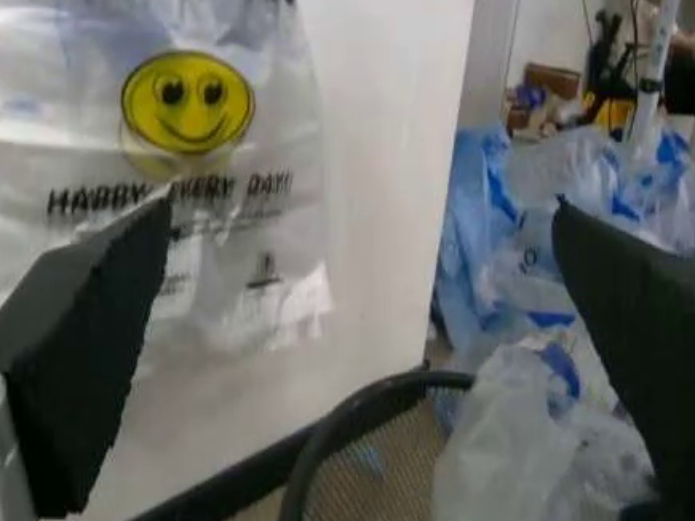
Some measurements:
Given the spot at 226,37 and the spot at 622,80, the farther one from the lens is the spot at 622,80.
The spot at 72,465 and the spot at 515,325 differ in depth, and the closer of them is the spot at 72,465.
From the lens, the spot at 542,26 is about 371.8 cm away.
The spot at 515,325 and the spot at 226,37 are 66.3 cm apart.
The spot at 208,186 sits 43.1 cm from the camera.
